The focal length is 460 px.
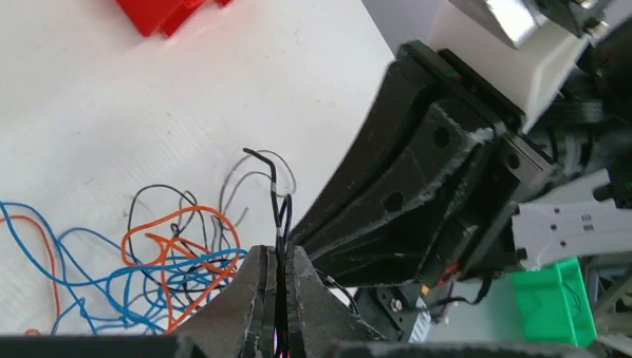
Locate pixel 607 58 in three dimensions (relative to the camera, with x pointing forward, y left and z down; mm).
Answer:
(197, -119, -49)

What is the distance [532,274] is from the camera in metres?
0.795

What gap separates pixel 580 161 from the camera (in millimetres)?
219

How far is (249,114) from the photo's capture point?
0.473 metres

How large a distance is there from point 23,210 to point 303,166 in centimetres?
28.4

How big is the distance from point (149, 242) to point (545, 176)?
0.290 m

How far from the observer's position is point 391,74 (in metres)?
0.194

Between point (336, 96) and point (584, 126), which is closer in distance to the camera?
point (584, 126)

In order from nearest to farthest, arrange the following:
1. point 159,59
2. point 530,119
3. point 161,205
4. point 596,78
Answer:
point 530,119 < point 596,78 < point 161,205 < point 159,59

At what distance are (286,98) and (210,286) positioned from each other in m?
0.237

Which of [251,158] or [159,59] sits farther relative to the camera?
[251,158]

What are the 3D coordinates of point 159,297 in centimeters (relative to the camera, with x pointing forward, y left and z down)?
(35.0, 12.4, 9.3)

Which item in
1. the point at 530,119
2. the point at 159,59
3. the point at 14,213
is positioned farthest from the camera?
the point at 159,59

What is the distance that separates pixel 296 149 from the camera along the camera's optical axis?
0.510 m

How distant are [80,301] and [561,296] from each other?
734 mm

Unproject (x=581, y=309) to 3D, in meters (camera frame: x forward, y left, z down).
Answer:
(0.822, -0.466, 0.231)

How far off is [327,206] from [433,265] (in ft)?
0.194

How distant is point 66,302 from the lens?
0.301 meters

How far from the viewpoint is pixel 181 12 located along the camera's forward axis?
0.389 metres

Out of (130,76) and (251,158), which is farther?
(251,158)

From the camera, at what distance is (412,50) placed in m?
0.198

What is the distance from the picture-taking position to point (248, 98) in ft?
1.563

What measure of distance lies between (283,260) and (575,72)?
164 mm
